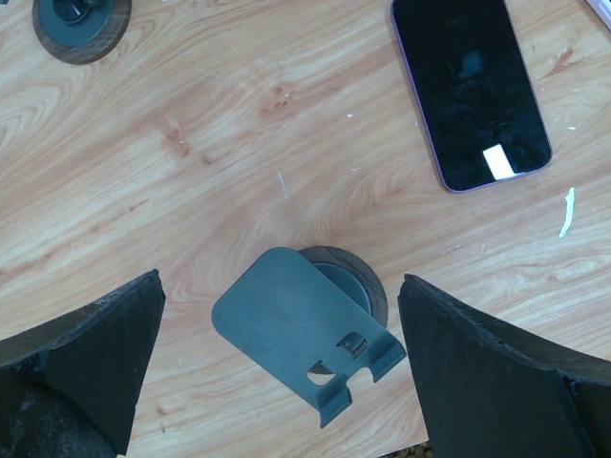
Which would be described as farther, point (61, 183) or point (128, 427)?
point (61, 183)

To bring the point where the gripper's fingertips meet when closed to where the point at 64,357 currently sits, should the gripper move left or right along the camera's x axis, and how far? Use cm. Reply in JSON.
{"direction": "left", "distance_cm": 3.8}

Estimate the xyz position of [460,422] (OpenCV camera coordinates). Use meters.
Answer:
(0.038, 0.047, 0.101)

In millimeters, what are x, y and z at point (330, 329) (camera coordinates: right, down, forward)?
(14, 59, 241)

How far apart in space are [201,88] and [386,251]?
193 millimetres

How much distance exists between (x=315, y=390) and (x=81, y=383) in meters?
0.185

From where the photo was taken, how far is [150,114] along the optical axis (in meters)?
0.334

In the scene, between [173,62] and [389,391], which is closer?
[389,391]

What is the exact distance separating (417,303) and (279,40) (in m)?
0.255

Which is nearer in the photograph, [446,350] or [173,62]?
[446,350]

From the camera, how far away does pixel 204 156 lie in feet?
1.067

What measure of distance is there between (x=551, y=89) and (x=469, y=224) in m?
0.105

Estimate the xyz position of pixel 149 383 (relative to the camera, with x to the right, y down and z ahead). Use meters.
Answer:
(-0.129, 0.127, 0.331)

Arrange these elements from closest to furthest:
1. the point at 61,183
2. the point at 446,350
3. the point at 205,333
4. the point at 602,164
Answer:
the point at 446,350
the point at 602,164
the point at 205,333
the point at 61,183

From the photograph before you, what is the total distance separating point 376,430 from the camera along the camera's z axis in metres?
0.300

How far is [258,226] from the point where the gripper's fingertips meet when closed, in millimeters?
172

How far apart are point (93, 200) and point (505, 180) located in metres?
0.321

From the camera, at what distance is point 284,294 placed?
0.763 ft

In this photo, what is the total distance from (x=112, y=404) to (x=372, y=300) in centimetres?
21.5

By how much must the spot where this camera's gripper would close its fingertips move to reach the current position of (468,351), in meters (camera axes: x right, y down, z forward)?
(0.047, 0.010, -0.051)

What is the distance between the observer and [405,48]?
0.293m

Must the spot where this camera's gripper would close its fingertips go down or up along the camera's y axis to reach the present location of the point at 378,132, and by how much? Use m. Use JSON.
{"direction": "up", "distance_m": 0.089}

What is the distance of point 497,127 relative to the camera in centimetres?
28.2

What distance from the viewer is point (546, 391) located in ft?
0.230

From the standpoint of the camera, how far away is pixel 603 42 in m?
0.279

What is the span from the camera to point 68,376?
79 millimetres

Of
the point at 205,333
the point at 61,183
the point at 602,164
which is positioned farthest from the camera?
the point at 61,183
